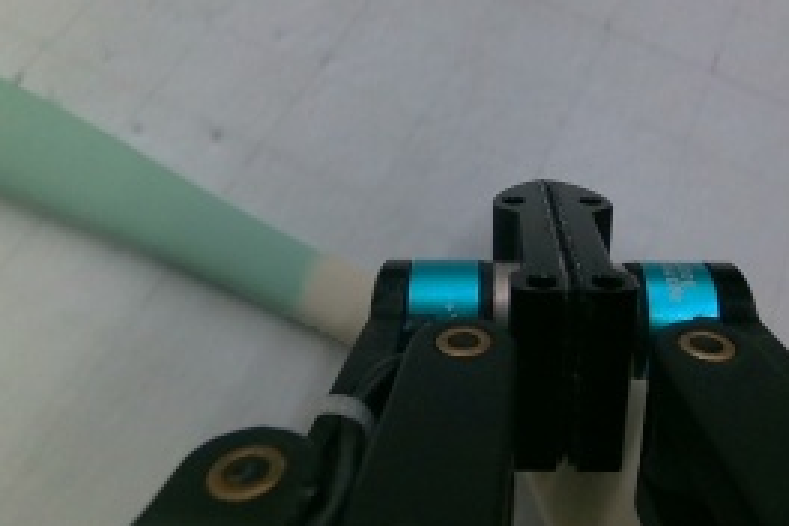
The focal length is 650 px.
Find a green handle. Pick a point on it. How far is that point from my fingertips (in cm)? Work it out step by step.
Where the fingertips would meet: pixel (539, 252), depth: about 11.4 cm
Green handle: pixel (76, 165), depth: about 11.3 cm
Forward = object depth - fingertip depth = 11.3 - 11.4 = -0.1 cm
Right of the fingertips: about -8.1 cm
Down from the fingertips: about -1.5 cm
Distance = sqrt(forward^2 + right^2 + down^2) = sqrt((-0.1)^2 + (-8.1)^2 + (-1.5)^2) = 8.2 cm
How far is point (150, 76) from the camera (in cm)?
12.3
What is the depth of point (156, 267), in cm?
10.7
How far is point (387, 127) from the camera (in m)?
0.12
